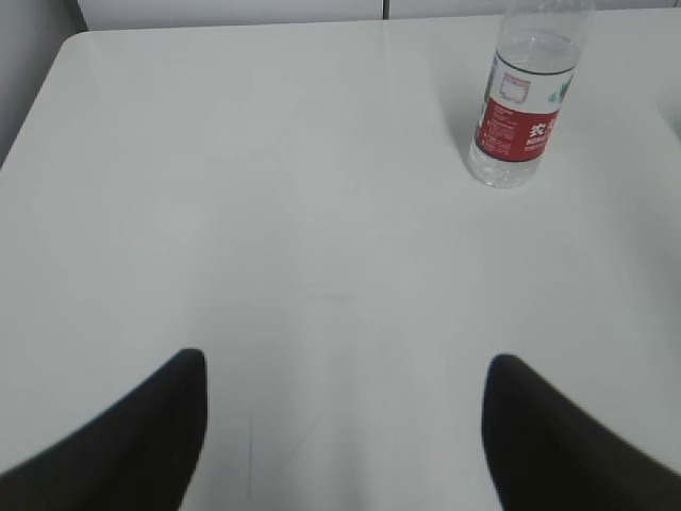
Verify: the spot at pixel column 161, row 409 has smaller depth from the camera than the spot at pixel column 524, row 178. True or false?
true

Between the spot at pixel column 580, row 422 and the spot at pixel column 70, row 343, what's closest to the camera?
the spot at pixel column 580, row 422

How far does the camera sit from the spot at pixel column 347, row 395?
~344 mm

